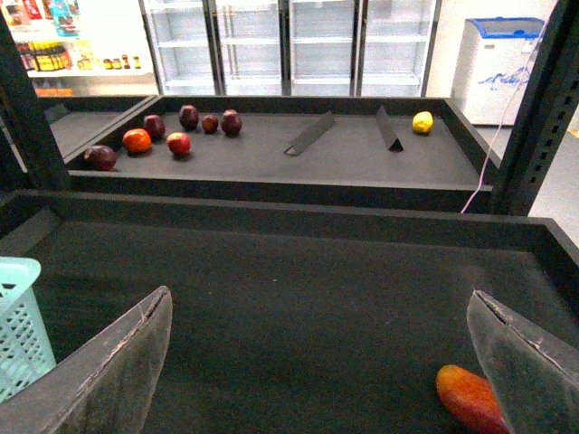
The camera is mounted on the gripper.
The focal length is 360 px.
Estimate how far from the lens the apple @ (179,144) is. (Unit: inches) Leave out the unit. 45.7
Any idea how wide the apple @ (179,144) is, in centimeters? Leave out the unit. 7.2
